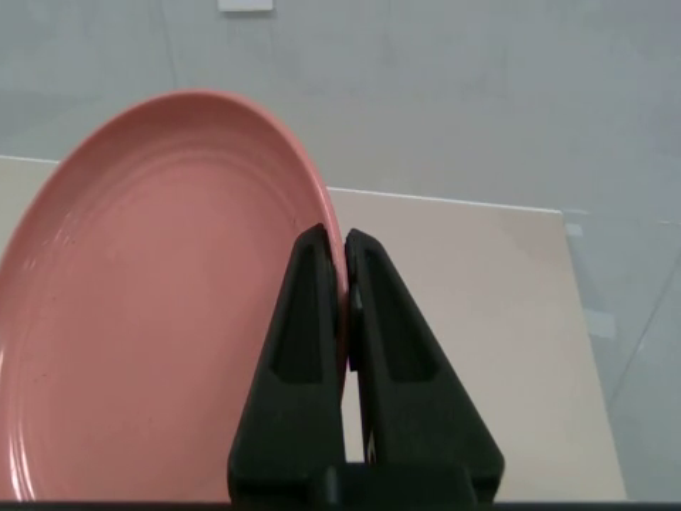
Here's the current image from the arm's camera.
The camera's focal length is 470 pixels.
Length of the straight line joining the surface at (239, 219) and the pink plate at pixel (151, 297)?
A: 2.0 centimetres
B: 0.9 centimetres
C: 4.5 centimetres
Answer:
C
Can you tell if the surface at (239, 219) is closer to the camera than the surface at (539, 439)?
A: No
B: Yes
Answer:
B
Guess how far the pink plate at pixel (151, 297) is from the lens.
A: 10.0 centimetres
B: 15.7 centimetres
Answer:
B
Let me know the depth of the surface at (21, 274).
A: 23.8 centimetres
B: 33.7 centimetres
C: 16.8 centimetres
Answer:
C
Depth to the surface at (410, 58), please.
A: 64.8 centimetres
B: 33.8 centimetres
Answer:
A
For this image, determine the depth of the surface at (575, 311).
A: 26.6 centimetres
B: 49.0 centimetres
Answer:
B
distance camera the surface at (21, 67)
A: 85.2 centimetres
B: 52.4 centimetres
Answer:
A
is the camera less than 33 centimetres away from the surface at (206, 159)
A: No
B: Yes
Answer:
B
